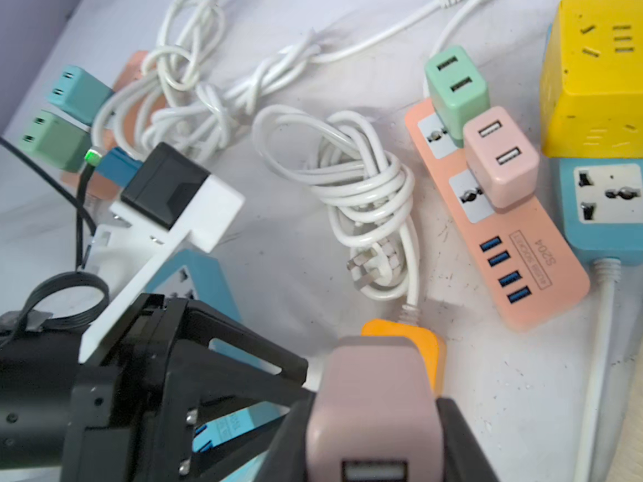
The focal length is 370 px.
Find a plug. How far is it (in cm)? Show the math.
Position in the image: (501, 153)
Endpoints: (477, 116), (526, 199)
Span in the image = √((526 − 477)² + (199 − 116)²) = 96 px
True span ≈ 5.1 cm
Distance = focal length × true span ÷ span in the image = 370 × 5.1 ÷ 96 = 19.7 cm
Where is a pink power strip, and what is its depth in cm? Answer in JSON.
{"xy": [530, 268], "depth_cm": 21.2}
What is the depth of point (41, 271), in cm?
39.0
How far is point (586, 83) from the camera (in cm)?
17.4
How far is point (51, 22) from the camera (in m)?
0.617
